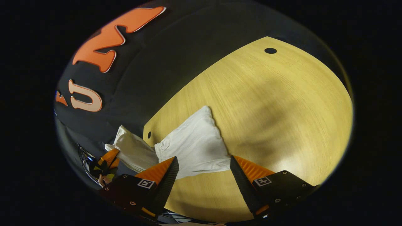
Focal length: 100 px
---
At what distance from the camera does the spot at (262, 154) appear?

Approximately 188 mm.

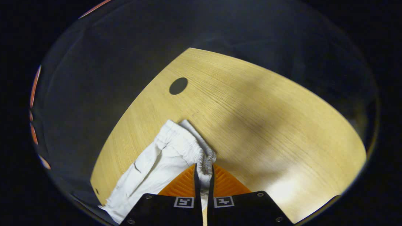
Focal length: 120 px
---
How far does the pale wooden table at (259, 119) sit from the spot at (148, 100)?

Looks like 317 mm.

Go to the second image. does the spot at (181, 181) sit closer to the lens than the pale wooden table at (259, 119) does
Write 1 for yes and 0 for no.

1

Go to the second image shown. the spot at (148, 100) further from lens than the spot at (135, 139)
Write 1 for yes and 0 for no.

1

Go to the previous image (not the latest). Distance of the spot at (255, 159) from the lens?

I'd estimate 194 mm.

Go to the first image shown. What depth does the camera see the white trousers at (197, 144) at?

Around 278 mm.

